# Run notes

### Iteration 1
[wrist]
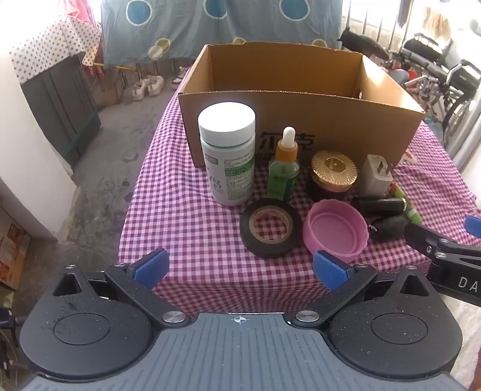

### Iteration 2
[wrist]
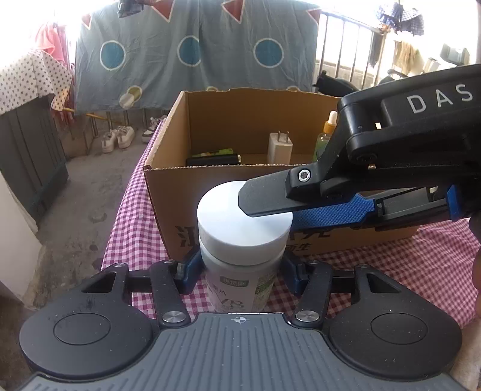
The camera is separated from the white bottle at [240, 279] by 0.107 m.
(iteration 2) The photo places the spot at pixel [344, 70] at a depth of 1.400 m.
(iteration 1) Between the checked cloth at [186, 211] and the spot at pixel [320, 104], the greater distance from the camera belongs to the checked cloth at [186, 211].
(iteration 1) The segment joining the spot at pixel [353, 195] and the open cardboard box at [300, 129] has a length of 0.104 m.
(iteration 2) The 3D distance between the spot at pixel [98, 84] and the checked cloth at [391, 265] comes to 1.688 m.
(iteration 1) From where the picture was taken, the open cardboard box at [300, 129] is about 0.239 m away.
